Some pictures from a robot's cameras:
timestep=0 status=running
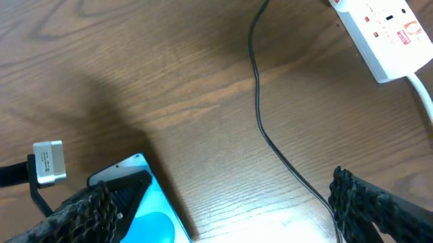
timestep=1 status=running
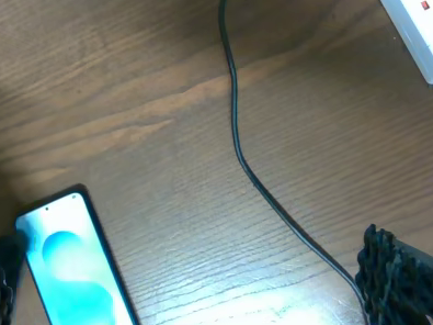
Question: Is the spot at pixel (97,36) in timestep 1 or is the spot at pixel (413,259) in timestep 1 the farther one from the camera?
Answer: The spot at pixel (97,36) in timestep 1 is further away.

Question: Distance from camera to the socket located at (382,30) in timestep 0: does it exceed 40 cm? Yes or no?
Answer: No.

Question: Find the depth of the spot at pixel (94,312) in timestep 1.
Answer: Its depth is about 30.3 cm.

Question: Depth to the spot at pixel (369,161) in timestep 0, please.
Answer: Roughly 27.9 cm from the viewpoint.

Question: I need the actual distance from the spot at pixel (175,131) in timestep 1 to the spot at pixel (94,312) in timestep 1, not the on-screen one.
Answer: About 17.3 cm, straight-line.

